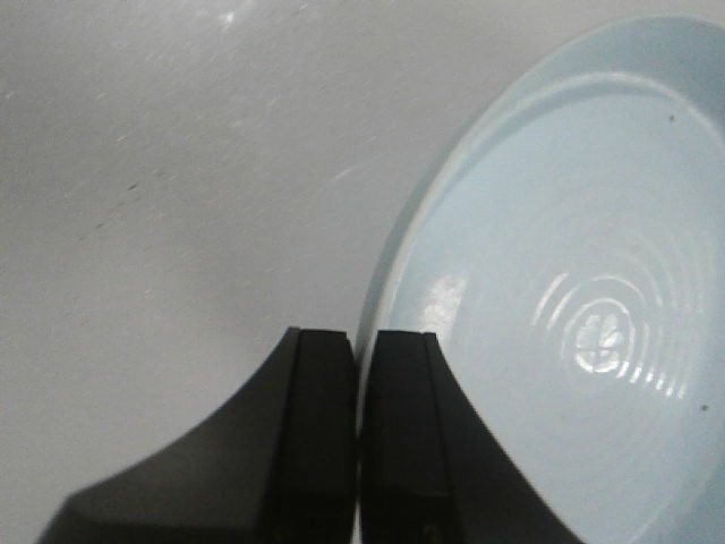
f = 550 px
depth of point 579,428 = 16.5 cm.
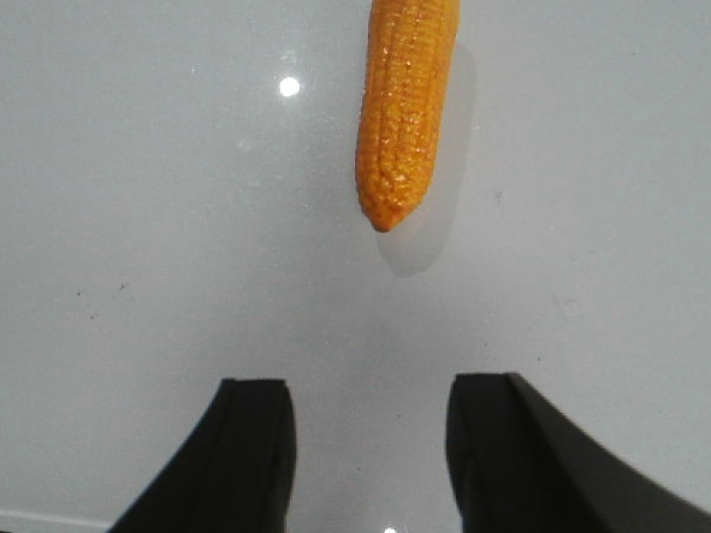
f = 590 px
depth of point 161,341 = 30.4 cm.
